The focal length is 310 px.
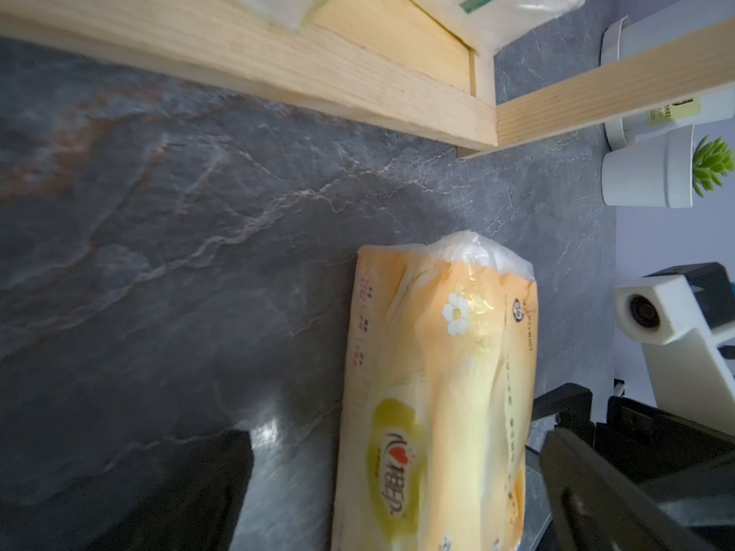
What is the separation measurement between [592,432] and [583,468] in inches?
6.36

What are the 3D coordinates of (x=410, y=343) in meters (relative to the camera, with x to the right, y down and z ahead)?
(0.014, 0.020, 0.097)

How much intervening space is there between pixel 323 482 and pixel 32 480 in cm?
8.2

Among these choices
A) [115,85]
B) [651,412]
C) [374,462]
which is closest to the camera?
[115,85]

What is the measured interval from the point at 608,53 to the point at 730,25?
0.38 m

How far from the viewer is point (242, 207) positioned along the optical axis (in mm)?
102

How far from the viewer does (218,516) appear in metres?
0.09

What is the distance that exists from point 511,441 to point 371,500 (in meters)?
0.06

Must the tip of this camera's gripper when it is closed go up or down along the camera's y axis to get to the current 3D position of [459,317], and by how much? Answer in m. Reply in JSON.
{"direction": "up", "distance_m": 0.036}

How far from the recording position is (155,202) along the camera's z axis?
0.09 m

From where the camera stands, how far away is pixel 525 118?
145 mm

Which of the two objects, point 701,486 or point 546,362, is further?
point 546,362

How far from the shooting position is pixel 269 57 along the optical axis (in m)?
0.08

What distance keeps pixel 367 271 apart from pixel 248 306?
4.2 cm

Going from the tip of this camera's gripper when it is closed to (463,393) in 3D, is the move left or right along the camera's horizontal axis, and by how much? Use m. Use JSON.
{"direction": "right", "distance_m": 0.024}

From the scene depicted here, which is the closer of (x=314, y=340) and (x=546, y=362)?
(x=314, y=340)

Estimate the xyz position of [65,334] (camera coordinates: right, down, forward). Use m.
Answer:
(-0.070, 0.013, 0.078)

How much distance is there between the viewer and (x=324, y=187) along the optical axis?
0.395 ft

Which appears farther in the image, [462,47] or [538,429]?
[538,429]

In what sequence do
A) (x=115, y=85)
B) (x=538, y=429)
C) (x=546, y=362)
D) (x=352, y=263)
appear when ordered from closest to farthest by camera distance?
(x=115, y=85)
(x=352, y=263)
(x=538, y=429)
(x=546, y=362)

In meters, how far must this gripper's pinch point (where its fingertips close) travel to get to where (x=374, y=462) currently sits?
0.01

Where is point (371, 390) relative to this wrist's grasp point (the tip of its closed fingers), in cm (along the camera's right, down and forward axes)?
(-0.6, -1.2, 1.2)

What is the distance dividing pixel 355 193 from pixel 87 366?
0.314 ft

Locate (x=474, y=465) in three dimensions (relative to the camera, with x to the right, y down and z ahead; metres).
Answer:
(0.036, 0.059, 0.100)

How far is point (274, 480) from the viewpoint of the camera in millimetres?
111

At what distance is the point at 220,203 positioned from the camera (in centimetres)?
9.8

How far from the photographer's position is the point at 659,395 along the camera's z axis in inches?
6.35
